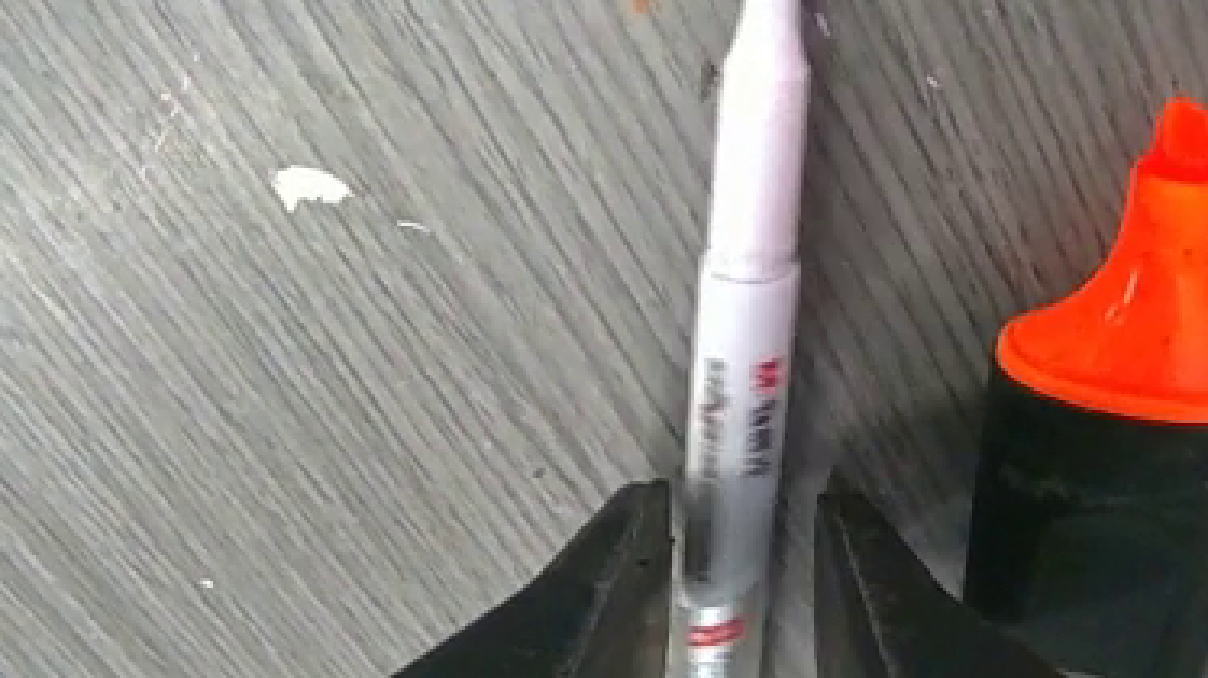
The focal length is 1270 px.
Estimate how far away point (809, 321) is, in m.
0.14
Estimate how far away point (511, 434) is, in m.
0.15
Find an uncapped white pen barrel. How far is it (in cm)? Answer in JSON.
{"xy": [741, 301], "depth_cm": 12.7}
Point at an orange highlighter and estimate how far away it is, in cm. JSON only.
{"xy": [1138, 421], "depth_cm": 11.5}
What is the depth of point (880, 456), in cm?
14.4
